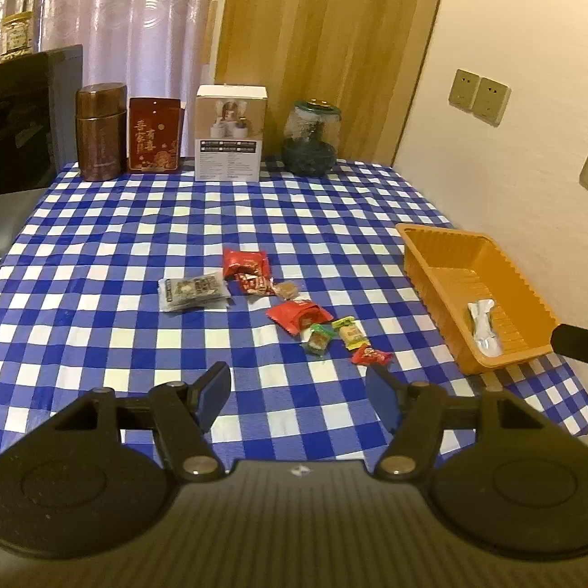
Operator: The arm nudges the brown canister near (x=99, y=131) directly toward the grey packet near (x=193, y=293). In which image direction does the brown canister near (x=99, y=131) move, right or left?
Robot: right
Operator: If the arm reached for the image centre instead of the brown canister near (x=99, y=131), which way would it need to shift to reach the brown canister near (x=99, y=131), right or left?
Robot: left
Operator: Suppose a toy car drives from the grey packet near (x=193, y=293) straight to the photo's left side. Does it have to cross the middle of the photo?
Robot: no
